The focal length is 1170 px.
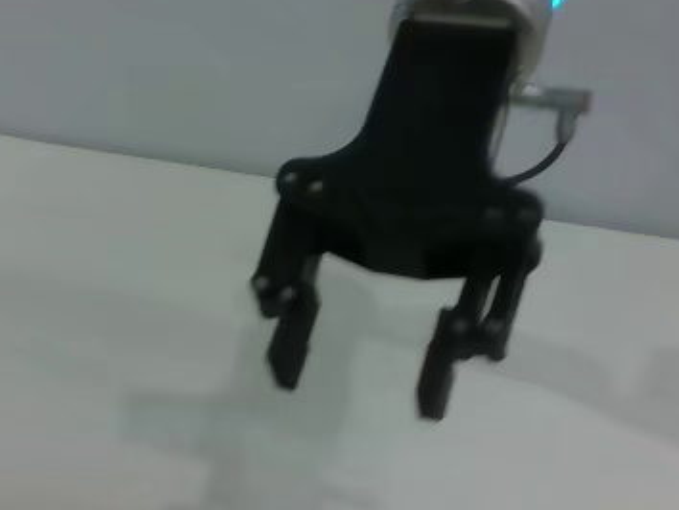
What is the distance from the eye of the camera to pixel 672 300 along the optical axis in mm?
790

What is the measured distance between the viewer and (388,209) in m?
0.41

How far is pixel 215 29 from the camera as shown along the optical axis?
2.877 feet

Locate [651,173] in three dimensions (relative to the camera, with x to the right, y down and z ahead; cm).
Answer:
(22.3, -5.9, 88.1)

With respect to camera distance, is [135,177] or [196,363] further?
[135,177]

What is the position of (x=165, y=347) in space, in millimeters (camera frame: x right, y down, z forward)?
(-95, 51, 637)

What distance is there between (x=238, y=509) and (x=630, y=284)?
390 millimetres

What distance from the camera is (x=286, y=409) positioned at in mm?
594

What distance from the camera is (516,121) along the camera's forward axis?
2.879 ft

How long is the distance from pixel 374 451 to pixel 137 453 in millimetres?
115

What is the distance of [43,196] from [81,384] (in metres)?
0.27

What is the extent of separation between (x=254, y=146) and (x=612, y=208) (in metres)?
0.27

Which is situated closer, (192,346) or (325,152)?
(192,346)

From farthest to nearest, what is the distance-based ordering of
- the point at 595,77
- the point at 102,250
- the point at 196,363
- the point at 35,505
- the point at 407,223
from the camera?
the point at 595,77, the point at 102,250, the point at 196,363, the point at 35,505, the point at 407,223

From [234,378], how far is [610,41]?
1.300ft

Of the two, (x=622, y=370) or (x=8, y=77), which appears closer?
(x=622, y=370)

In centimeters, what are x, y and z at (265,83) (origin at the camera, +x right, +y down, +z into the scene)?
(-5.6, -13.1, 88.9)

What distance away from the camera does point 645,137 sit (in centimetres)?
87.1

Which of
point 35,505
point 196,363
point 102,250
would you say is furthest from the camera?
point 102,250

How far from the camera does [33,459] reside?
0.52 metres

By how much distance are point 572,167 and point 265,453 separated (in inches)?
16.67

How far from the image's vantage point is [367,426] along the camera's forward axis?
1.931 ft

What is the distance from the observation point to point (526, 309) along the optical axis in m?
0.74
